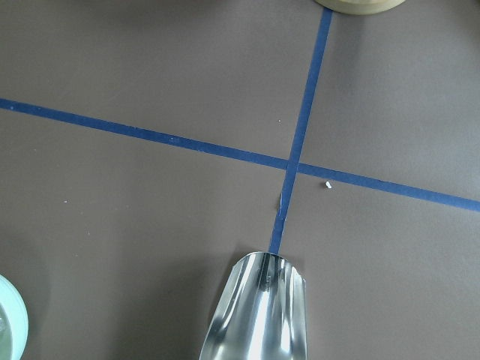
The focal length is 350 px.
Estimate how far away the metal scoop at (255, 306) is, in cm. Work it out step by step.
Actual size: about 8.2 cm
Endpoints: (217, 306), (304, 306)
Apparent size = 304 - 217 = 87 px
Depth = focal length * actual size / apparent size = 350 * 8.2 / 87 = 33.0 cm
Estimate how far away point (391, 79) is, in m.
0.34
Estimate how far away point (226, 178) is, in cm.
34.4
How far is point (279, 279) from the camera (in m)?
0.33
